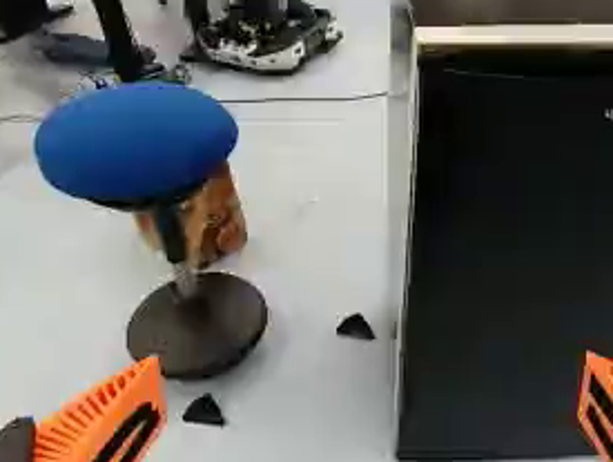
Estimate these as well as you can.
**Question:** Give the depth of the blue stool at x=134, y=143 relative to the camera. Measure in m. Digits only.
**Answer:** 0.890

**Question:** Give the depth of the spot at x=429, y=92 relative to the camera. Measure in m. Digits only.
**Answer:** 0.545

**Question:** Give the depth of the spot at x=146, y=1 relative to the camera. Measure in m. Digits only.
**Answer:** 3.470

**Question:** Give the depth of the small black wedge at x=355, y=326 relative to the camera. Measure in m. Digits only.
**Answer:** 1.264

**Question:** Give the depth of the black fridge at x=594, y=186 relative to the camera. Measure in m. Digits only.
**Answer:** 0.592

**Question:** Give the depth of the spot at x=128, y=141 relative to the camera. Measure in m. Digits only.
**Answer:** 0.891

